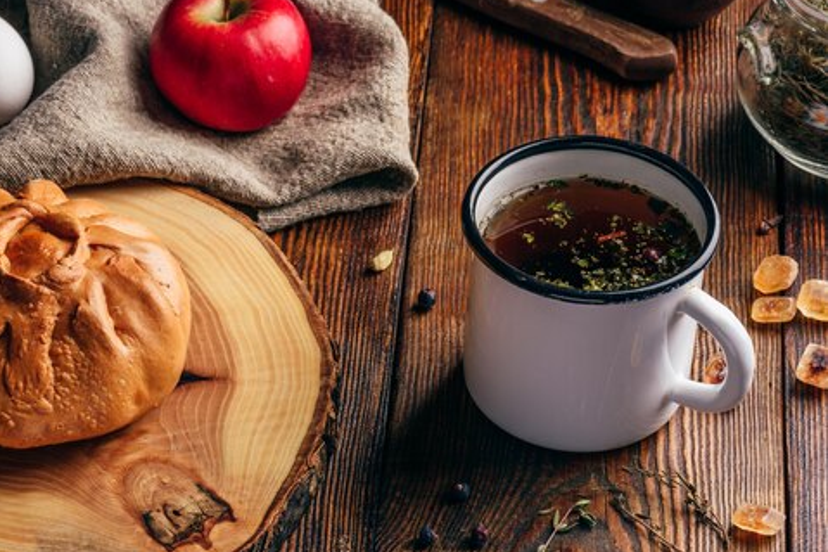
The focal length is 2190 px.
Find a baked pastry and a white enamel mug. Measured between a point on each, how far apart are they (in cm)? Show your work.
Baked pastry: at (28, 315), depth ≈ 73.2 cm
White enamel mug: at (592, 334), depth ≈ 72.0 cm
Gap in the image plane ≈ 18.7 cm
Depth gap = 73.2 - 72.0 = 1.2 cm
Distance = sqrt(gap in the image plane^2 + depth gap^2) = sqrt(18.7^2 + 1.2^2) = 18.7 cm
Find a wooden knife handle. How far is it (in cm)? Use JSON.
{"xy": [559, 19], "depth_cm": 92.6}
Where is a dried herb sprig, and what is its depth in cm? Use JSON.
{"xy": [666, 542], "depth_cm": 74.4}
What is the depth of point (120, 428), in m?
0.749
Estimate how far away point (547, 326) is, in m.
0.723
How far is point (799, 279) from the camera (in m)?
0.827
